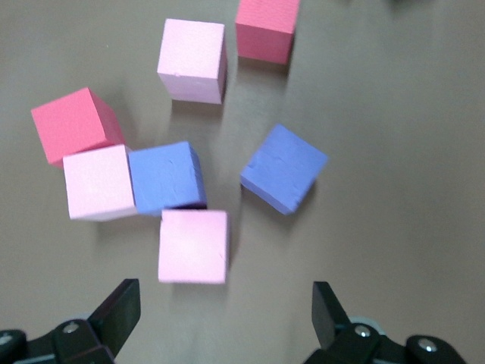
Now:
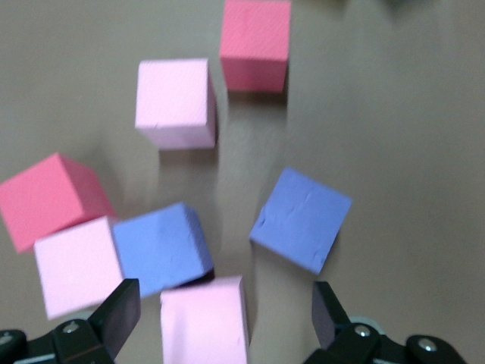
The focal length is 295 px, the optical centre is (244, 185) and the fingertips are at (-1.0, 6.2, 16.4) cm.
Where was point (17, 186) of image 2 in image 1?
[52, 109]
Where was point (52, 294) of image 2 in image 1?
[75, 200]
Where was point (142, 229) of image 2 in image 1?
[152, 158]
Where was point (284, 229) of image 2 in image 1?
[269, 172]
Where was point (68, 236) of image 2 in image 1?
[91, 156]
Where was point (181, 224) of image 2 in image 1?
[185, 157]
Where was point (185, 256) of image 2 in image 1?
[185, 184]
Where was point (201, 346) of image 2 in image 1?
[190, 255]
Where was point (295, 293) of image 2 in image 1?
[273, 235]
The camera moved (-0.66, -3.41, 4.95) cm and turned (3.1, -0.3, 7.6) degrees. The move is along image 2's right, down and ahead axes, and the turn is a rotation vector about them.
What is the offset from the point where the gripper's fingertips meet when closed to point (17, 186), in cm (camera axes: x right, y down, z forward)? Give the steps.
In image 1: (52, 109)
Lens distortion: small
Corrected for the turn = (52, 109) rotated by (-3.1, 0.3, -7.6) degrees = (49, 151)
Disparity in y = 151 - 186 = -35 px
Pixels from centre = 151 - 185 = -34 px
Depth = (focal length * move down - pixels from centre * move ahead) / disparity = (295 * (-3.41) - (-34) * 4.95) / (-35) = (-1005.95 - (-168.3)) / (-35) = -837.65 / (-35) = 23.9 cm
Right of the camera: about -18.7 cm
Down from the camera: about 0.1 cm
From the fingertips = (right, down, depth) - fingertips = (-18.7, 0.1, 23.9) - (-1.0, 6.2, 16.4) = (-17.7, -6.1, 7.5) cm
Would the fingertips close on that exact spot? no
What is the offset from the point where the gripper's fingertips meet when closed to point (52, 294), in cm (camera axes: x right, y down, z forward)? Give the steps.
In image 1: (75, 200)
Lens distortion: small
Corrected for the turn = (75, 200) rotated by (-3.1, 0.3, -7.6) degrees = (81, 238)
Disparity in y = 238 - 294 = -56 px
Pixels from centre = 238 - 185 = 53 px
Depth = (focal length * move down - pixels from centre * move ahead) / disparity = (295 * (-3.41) - 53 * 4.95) / (-56) = (-1005.95 - 262.35) / (-56) = -1268.3 / (-56) = 22.6 cm
Right of the camera: about -14.9 cm
Down from the camera: about 8.5 cm
From the fingertips = (right, down, depth) - fingertips = (-14.9, 8.5, 22.6) - (-1.0, 6.2, 16.4) = (-13.9, 2.3, 6.2) cm
Would the fingertips close on that exact spot? no
